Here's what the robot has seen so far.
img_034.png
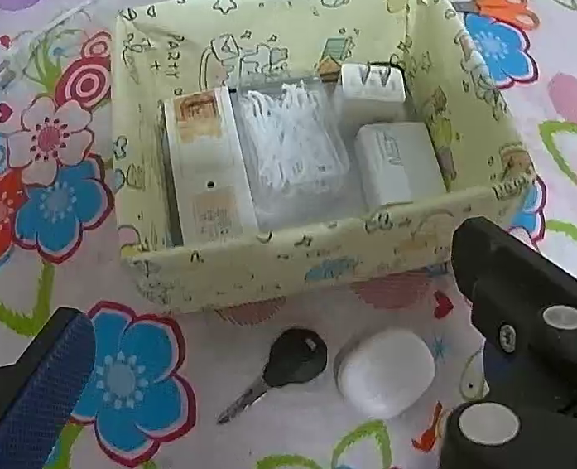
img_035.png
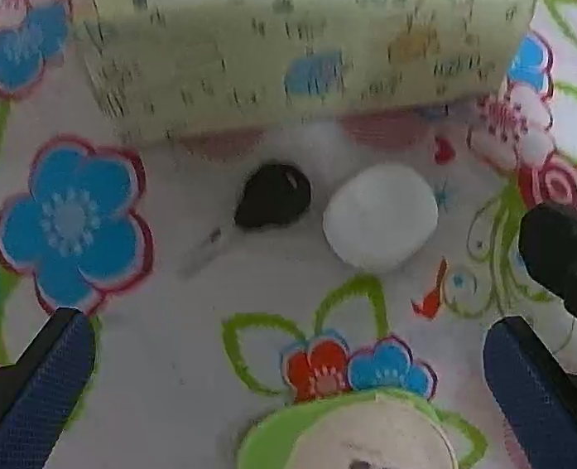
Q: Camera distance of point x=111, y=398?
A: 8.3 in
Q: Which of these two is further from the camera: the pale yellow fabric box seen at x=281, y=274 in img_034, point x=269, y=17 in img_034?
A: point x=269, y=17 in img_034
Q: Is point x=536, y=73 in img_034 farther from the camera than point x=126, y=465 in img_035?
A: yes
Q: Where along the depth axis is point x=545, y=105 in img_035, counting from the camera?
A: 10.8 in
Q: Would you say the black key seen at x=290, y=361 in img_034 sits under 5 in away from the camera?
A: no
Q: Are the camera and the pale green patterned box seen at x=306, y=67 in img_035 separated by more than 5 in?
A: yes
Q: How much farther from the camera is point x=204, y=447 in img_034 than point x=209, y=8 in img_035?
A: 4.0 in
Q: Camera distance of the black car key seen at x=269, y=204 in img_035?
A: 9.4 in
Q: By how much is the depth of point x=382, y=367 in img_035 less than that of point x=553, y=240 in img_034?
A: 3.8 in
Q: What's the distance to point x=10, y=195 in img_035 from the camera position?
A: 9.2 in
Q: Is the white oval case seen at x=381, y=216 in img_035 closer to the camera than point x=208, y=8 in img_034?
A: yes
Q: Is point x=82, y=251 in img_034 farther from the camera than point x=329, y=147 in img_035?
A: yes
